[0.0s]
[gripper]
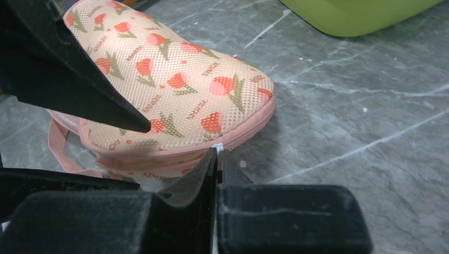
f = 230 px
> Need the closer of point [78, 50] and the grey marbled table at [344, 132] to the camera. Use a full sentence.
Depth-wise, of point [78, 50] and the grey marbled table at [344, 132], the nearer is point [78, 50].
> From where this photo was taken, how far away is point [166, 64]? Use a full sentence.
By my estimate, point [166, 64] is 213 mm from the camera.
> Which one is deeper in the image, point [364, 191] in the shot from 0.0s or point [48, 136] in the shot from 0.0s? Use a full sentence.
Comparing how far point [48, 136] in the shot from 0.0s and point [364, 191] in the shot from 0.0s are from the camera, the farther is point [48, 136] in the shot from 0.0s.
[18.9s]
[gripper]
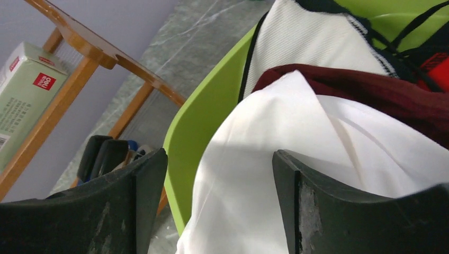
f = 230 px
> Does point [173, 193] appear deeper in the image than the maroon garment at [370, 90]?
Yes
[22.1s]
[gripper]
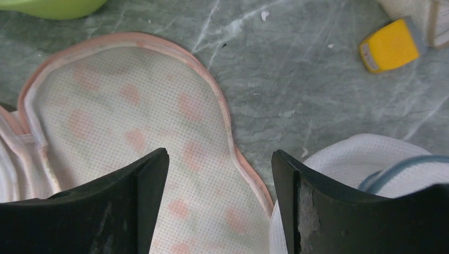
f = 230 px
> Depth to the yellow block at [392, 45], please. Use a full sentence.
In camera coordinates, the yellow block at [392, 45] has a depth of 226 mm.
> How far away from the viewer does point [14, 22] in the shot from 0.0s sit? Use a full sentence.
Seen from the camera, point [14, 22] in the shot from 0.0s lies at a depth of 71 mm.
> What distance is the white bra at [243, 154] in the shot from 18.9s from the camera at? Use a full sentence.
From the lens, the white bra at [243, 154] in the shot from 18.9s is about 155 mm away.
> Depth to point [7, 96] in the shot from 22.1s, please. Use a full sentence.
Point [7, 96] in the shot from 22.1s appears at a camera distance of 215 mm.
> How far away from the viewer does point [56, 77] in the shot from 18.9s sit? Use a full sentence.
Point [56, 77] in the shot from 18.9s is at a depth of 205 mm.
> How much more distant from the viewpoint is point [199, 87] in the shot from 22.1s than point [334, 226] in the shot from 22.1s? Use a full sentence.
Relative to the camera, point [199, 87] in the shot from 22.1s is deeper than point [334, 226] in the shot from 22.1s by 167 mm.
